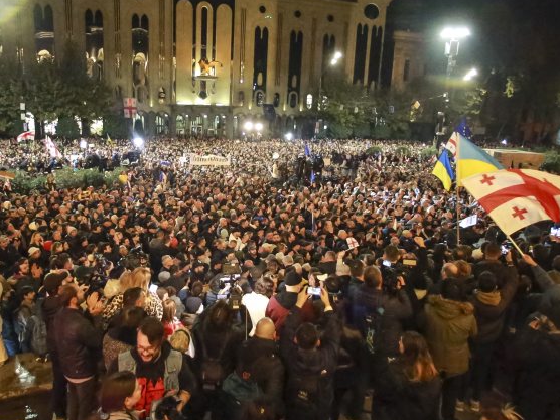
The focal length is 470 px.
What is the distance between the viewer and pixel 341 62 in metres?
54.8

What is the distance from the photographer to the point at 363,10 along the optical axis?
55566 millimetres

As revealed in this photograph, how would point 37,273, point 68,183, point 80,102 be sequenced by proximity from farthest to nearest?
point 80,102 → point 68,183 → point 37,273

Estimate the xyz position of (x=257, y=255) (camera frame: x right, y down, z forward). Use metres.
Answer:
(-0.46, 0.85, 8.97)

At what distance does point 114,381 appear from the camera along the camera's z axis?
8.93 feet

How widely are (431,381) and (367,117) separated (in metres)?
51.0

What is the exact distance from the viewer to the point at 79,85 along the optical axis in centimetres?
3667

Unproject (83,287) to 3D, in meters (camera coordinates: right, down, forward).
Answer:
(-2.39, 0.94, 5.49)

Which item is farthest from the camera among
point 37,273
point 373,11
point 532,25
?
point 373,11

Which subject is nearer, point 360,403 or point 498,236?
point 360,403

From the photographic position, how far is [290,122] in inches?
2105

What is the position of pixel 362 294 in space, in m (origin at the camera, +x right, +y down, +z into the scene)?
(0.85, 0.89, 5.14)

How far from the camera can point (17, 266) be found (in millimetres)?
6752

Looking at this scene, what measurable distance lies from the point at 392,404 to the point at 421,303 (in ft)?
7.11

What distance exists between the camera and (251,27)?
49.6 metres

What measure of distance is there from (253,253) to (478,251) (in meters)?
3.79

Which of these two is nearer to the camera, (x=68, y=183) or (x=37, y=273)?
(x=37, y=273)

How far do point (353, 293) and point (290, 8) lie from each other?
5205 cm

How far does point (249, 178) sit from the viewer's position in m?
17.8

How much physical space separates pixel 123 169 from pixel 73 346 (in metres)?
15.5

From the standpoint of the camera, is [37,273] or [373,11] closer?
[37,273]

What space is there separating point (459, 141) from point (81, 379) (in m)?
7.19

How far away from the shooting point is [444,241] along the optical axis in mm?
9843
